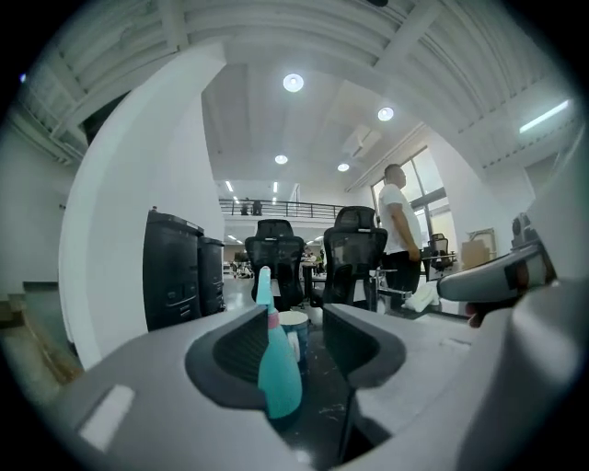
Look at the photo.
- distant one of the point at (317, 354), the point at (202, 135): The point at (202, 135).
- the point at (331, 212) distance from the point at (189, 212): 6.18 metres.
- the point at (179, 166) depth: 1.40 metres.
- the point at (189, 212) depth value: 1.78 metres.
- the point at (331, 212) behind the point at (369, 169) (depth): 1.74 metres.
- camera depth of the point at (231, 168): 5.74 metres.
